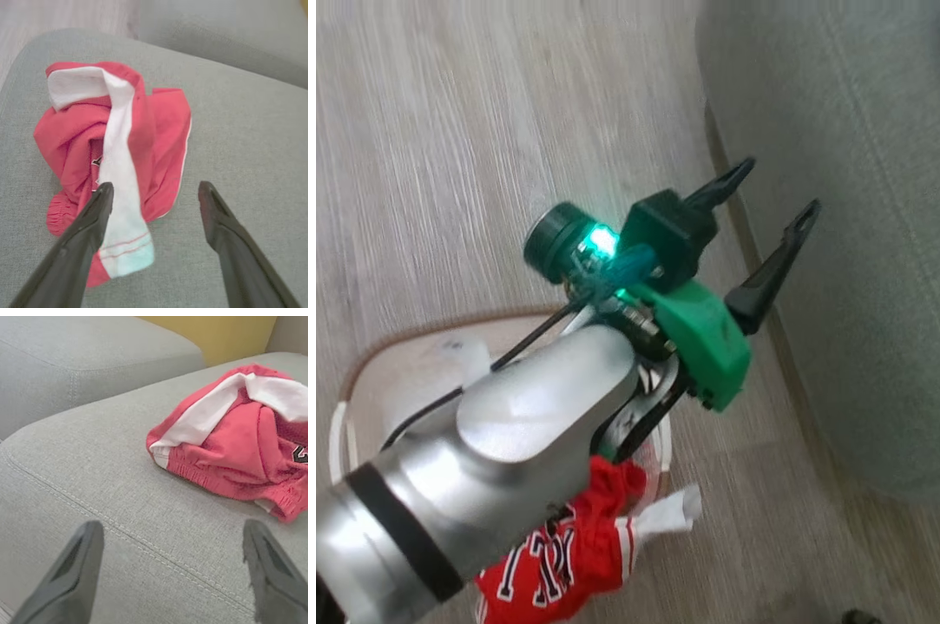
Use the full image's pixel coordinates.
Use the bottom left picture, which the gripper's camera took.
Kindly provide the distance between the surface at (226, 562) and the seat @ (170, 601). 6.3 centimeters
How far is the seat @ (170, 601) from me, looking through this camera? 32.3 centimeters
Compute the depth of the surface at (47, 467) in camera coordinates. 42.4 centimeters
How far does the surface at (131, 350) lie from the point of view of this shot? 86.1 centimeters
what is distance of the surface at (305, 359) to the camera 112.5 centimeters
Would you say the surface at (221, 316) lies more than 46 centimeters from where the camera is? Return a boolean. true
